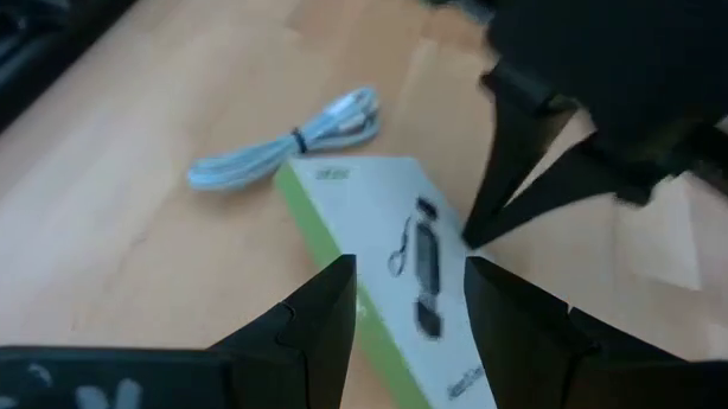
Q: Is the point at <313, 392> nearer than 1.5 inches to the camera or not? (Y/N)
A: N
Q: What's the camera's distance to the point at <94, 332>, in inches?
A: 6.3 inches
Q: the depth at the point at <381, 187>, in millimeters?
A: 185 millimeters
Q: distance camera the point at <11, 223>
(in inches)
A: 7.1 inches
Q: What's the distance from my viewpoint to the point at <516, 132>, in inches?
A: 6.1 inches
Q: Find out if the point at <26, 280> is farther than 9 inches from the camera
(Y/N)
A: N
